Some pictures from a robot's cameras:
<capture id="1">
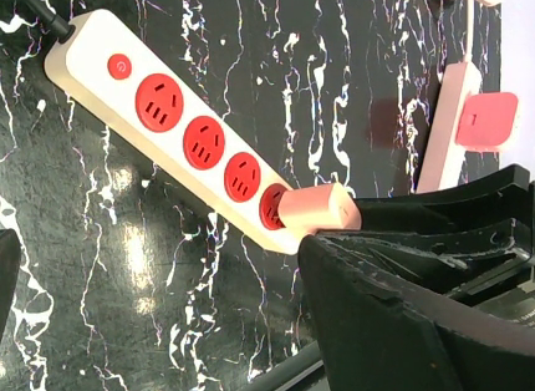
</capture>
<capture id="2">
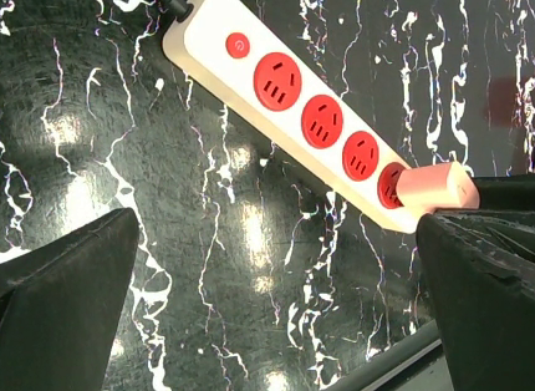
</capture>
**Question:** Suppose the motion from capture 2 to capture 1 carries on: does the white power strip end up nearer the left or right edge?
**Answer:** Left

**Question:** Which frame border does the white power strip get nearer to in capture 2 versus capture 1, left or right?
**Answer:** Right

